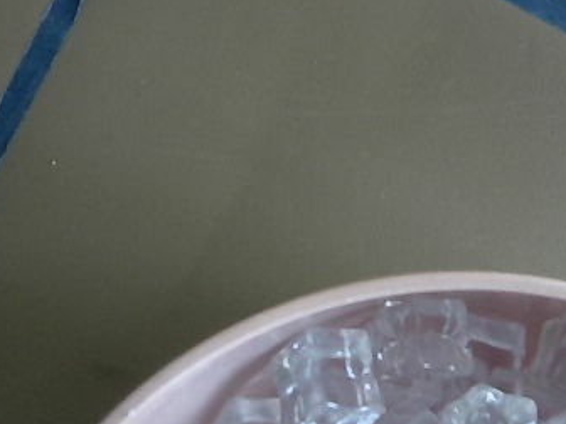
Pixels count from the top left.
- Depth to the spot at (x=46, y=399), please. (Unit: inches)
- 11 inches
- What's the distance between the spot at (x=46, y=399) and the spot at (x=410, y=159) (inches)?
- 6 inches
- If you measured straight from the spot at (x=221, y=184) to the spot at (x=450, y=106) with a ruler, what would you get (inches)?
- 3 inches
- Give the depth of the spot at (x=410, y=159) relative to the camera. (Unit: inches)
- 10 inches
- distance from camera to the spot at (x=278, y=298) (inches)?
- 10 inches
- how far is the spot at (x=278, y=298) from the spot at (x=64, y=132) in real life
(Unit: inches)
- 4 inches
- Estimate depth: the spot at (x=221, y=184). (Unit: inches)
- 10 inches
